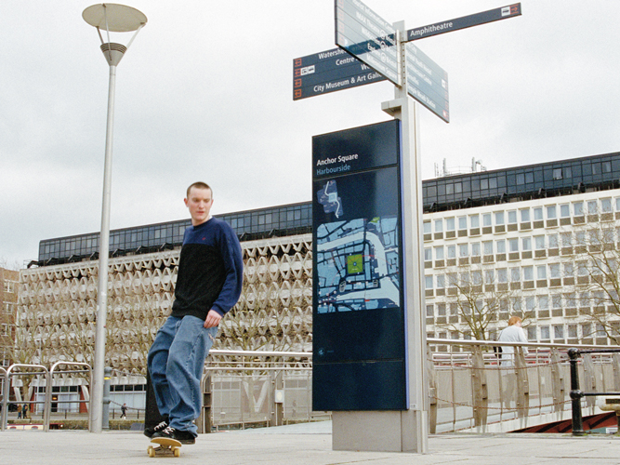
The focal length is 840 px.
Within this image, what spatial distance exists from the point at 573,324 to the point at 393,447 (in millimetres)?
58400

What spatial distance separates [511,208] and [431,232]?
757 cm

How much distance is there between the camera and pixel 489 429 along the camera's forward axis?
12605 mm

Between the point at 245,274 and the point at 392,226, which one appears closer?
the point at 392,226

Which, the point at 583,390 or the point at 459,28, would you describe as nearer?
the point at 459,28

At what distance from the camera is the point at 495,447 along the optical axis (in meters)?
7.51

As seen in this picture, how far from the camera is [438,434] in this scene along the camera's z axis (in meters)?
11.0

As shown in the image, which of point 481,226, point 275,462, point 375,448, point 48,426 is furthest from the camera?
point 481,226

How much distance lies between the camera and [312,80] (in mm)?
8508

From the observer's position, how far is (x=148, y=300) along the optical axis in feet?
236

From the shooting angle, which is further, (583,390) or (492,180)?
(492,180)

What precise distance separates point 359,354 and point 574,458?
2.03 m

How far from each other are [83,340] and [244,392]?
49.3 meters

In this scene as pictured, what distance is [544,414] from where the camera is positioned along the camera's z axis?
14.5 meters

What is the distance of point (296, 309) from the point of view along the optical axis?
240 ft

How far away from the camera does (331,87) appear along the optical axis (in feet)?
27.5

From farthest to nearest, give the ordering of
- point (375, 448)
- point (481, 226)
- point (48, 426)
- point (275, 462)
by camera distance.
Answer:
1. point (481, 226)
2. point (48, 426)
3. point (375, 448)
4. point (275, 462)

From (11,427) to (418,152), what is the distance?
13.6 metres

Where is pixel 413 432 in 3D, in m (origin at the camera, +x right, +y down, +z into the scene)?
(0.87, 1.69, 7.07)

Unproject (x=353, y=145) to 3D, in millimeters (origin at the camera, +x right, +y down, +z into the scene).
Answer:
(409, -813, 7840)

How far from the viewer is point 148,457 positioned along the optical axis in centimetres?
588

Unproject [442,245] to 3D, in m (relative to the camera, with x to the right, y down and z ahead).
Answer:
(12.04, 1.22, 75.75)

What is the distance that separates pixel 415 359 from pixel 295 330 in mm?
65911
